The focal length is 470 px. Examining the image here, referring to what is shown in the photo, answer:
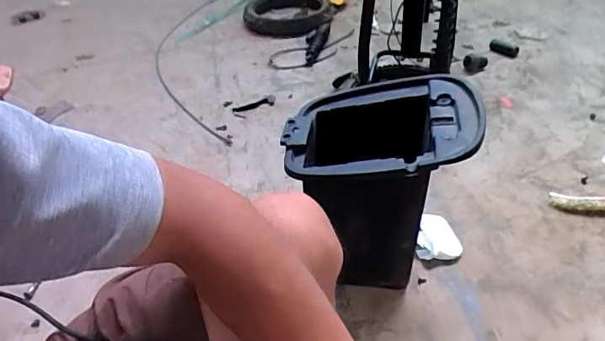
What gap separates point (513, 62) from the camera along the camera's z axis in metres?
1.46

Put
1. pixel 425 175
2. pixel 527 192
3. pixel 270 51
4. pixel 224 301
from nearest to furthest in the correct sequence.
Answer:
pixel 224 301, pixel 425 175, pixel 527 192, pixel 270 51

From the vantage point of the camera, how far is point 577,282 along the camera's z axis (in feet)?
2.83

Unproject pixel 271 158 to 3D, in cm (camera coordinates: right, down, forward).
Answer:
(-7.7, -3.1, 118.8)

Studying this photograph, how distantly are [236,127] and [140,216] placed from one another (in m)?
0.98

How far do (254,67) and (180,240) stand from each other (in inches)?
45.95

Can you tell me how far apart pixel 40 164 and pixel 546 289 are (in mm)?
861

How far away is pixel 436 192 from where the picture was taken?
103.5 cm

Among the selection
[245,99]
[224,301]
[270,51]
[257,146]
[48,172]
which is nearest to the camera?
[48,172]

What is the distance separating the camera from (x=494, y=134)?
45.51 inches

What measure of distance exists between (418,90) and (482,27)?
913 mm

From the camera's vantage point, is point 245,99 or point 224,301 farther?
point 245,99

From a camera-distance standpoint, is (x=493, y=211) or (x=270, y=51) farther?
(x=270, y=51)

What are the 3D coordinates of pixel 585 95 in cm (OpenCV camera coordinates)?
(75.2, -19.8, 126.1)

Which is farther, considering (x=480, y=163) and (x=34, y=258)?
(x=480, y=163)

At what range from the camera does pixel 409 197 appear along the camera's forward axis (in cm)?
71.1

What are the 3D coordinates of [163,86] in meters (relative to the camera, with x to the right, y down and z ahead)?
(-0.435, -0.262, 1.479)

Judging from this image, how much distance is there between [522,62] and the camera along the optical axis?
4.716 ft

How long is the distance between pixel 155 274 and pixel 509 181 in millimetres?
876

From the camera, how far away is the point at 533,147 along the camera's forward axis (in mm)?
1148

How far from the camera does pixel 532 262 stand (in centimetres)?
90.0

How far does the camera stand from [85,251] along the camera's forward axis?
0.930 ft

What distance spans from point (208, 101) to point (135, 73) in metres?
0.36
